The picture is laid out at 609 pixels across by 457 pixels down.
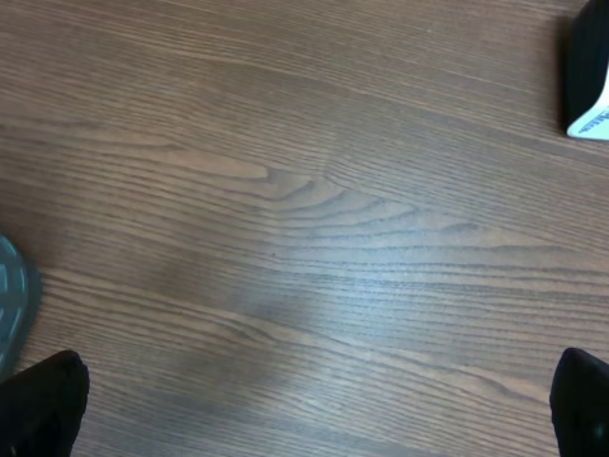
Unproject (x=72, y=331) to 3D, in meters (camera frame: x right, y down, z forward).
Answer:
(-0.181, 0.081, 0.320)

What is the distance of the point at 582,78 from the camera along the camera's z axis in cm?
35.1

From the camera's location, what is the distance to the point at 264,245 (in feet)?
1.12

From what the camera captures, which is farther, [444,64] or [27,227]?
[444,64]

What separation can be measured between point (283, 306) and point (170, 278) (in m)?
0.09

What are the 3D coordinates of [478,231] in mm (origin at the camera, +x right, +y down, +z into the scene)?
(152, 3, 358)

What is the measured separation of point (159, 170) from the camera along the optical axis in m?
0.34

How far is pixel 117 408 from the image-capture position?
12.37 inches

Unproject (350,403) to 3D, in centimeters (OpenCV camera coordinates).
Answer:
(3.7, 13.9, 32.7)

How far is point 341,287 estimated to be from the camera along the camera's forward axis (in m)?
0.34

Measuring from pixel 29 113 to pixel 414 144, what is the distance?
0.33 metres

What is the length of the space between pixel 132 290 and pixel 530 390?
1.107 ft

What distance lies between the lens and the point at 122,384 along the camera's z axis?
31.7 cm

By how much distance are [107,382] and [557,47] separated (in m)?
0.50

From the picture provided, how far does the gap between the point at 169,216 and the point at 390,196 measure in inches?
7.35

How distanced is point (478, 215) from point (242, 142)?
215 mm

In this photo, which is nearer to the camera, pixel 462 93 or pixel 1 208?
pixel 1 208

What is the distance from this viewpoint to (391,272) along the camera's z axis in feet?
1.14

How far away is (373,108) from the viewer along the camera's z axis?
368mm

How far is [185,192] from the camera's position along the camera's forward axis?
344 millimetres

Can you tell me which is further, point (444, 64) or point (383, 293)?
point (444, 64)
